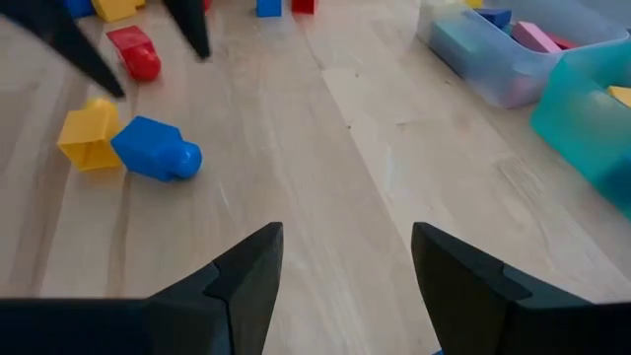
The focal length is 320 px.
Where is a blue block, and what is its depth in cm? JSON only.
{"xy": [156, 151], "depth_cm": 23.2}
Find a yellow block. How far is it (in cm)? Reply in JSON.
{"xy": [92, 133], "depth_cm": 23.6}
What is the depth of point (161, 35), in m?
0.381
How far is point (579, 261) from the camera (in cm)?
22.6
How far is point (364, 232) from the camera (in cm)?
23.2
